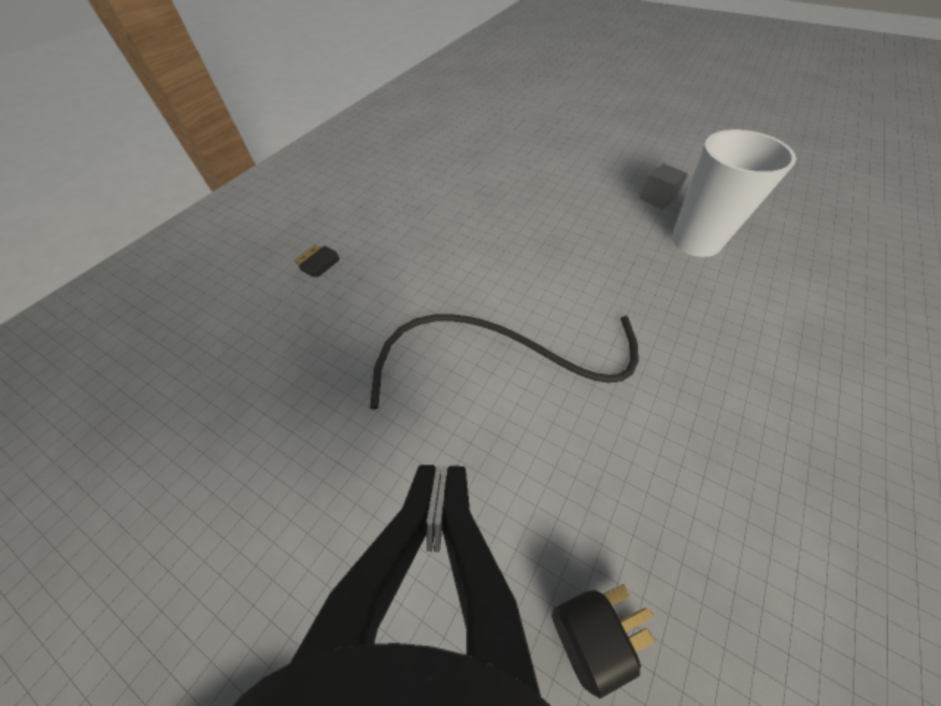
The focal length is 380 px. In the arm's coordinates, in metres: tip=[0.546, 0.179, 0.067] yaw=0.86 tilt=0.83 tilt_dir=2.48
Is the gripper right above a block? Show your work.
Block: pixel (663, 186)
Going straight down, the gripper lands at: (454, 518)
Error right in the image ≈ 0.209 m
Error up in the image ≈ 0.333 m
Image right, in the arm's axes = (cos(yaw), sin(yaw)) = (cos(0.86), sin(0.86)) = (0.652, 0.758)
Image up, in the arm's axes = (-sin(yaw), cos(yaw)) = (-0.758, 0.652)
Move = error right * image right + error up * image up = 0.209 * (0.652, 0.758) + 0.333 * (-0.758, 0.652) = (-0.116, 0.376) m
New position = tip + move = (0.546, 0.179) + (-0.116, 0.376) = (0.430, 0.555) m
Length of the move = sqrt((-0.116)^2 + 0.376^2) = 0.393 m
Lined up (within 0.02 m)? 0.393 >= 0.02, so no
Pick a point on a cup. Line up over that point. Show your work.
Cup: pixel (728, 187)
Going straight down, the gripper lands at: (454, 518)
Error right in the image ≈ 0.218 m
Error up in the image ≈ 0.246 m
Image right, in the arm's axes = (cos(yaw), sin(yaw)) = (cos(0.86), sin(0.86)) = (0.652, 0.758)
Image up, in the arm's axes = (-sin(yaw), cos(yaw)) = (-0.758, 0.652)
Move = error right * image right + error up * image up = 0.218 * (0.652, 0.758) + 0.246 * (-0.758, 0.652) = (-0.044, 0.326) m
New position = tip + move = (0.546, 0.179) + (-0.044, 0.326) = (0.502, 0.505) m
Length of the move = sqrt((-0.044)^2 + 0.326^2) = 0.329 m
Lined up to begin with (within 0.02 m)? 0.329 >= 0.02, so no
